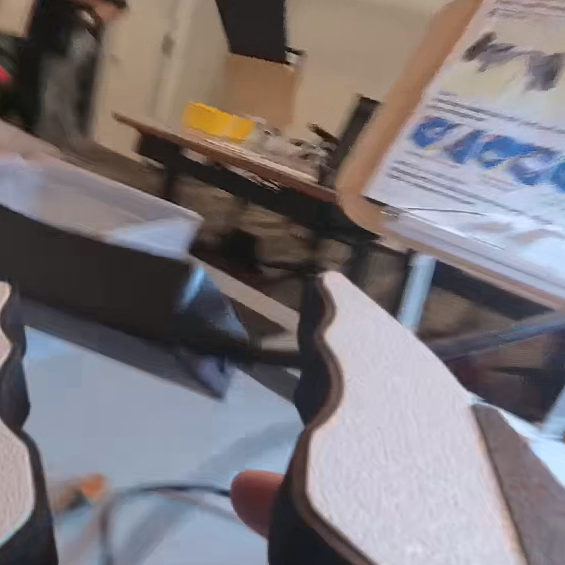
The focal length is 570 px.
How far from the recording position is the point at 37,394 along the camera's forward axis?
0.368 m

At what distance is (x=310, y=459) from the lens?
0.081 meters

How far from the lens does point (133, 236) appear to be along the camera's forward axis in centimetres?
45.3

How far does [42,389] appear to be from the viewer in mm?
375

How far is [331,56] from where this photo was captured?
518.2 centimetres

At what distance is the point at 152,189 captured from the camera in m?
4.782

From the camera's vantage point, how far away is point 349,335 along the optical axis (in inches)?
4.34

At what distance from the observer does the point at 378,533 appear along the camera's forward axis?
0.236 ft
